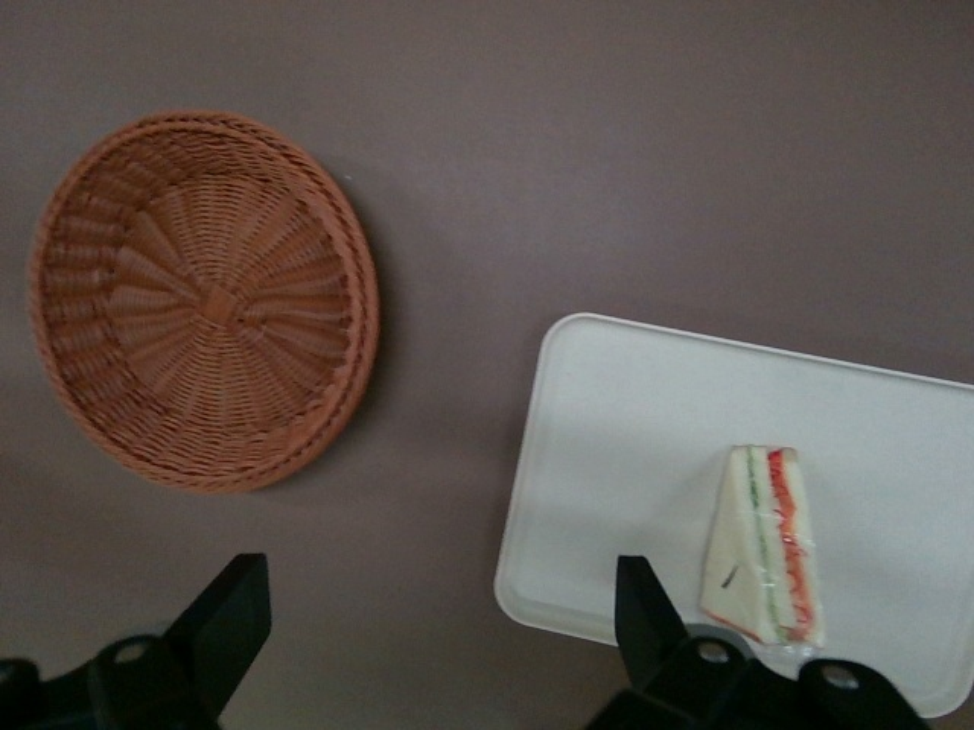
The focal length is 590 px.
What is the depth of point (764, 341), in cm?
45.3
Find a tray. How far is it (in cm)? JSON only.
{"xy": [639, 428], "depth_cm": 47.1}
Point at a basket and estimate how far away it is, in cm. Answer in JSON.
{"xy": [204, 295], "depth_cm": 49.3}
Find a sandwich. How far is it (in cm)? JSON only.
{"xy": [766, 540], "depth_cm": 42.1}
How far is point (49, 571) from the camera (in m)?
0.558
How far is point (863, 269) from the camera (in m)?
0.438
